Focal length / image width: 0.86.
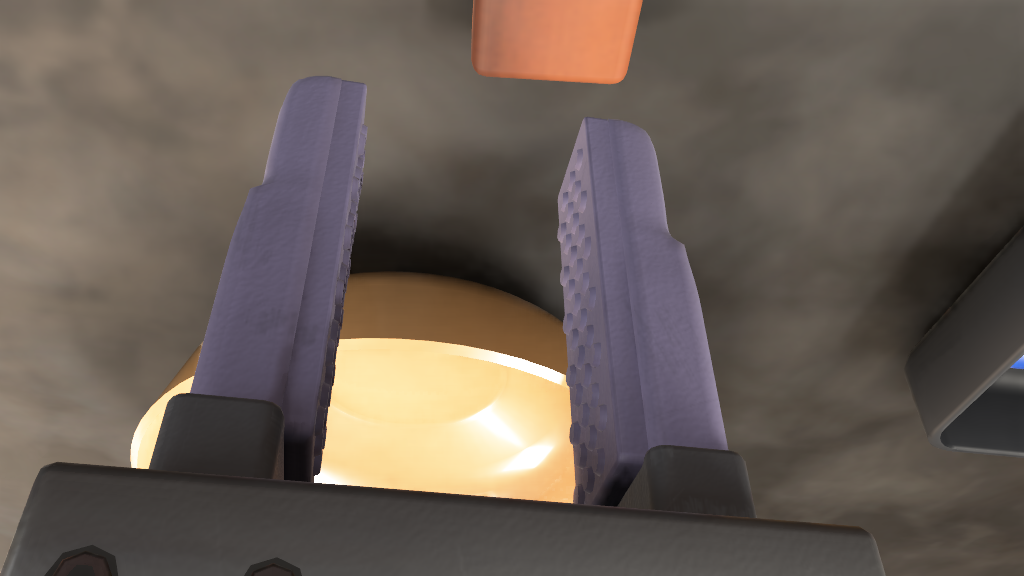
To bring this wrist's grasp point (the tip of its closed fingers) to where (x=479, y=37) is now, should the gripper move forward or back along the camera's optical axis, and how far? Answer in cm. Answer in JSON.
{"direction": "forward", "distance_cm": 3.2}

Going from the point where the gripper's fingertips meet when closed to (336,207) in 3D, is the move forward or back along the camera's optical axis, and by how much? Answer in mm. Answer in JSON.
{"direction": "back", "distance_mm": 25}

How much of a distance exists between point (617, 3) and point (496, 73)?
0.026m

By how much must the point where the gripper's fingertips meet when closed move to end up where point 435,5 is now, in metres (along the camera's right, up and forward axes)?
(-0.009, 0.035, 0.047)

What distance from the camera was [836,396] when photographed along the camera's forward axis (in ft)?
0.935

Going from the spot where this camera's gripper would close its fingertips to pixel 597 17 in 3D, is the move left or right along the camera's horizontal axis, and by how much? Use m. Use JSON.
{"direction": "right", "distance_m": 0.022}

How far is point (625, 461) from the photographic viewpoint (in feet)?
0.294

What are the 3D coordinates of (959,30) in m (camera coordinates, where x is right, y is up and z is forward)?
(0.092, 0.053, 0.181)

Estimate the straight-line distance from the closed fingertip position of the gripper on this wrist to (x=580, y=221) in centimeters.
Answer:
2.2

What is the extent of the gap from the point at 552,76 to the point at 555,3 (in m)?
0.016

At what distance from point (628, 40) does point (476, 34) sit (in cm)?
2.8

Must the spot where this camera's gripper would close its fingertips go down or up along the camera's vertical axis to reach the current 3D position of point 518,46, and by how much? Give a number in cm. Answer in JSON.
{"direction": "up", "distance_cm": 2.3}

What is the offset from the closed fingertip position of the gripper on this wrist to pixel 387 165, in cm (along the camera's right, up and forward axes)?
(-2.3, 0.8, 7.9)

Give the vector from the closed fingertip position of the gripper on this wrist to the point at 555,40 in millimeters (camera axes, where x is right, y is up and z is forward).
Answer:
(14, 24, 32)

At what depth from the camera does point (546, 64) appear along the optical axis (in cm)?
16.5

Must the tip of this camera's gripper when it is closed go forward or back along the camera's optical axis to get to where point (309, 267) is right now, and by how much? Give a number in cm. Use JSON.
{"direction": "back", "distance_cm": 3.1}

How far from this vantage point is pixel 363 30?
0.179 m

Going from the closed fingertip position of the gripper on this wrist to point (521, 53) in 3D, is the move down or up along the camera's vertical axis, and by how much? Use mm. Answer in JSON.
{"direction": "up", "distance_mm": 22}

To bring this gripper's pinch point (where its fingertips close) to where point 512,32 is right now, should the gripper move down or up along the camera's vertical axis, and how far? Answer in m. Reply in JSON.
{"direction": "up", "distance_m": 0.025}

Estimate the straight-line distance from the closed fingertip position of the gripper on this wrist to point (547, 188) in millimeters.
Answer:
86
